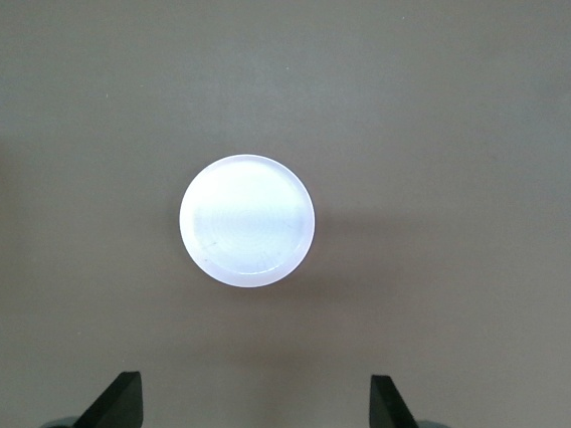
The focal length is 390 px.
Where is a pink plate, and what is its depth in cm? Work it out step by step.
Location: (247, 220)
Edge pixels: (179, 221), (315, 221)
Span in pixels = 315 - 179 = 136 px
Real span ≈ 18.6 cm
Depth = focal length · real span / span in pixels = 390 · 18.6 / 136 = 53.3 cm
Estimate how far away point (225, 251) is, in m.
0.56
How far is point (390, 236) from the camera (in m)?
0.56
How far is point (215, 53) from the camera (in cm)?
49.9
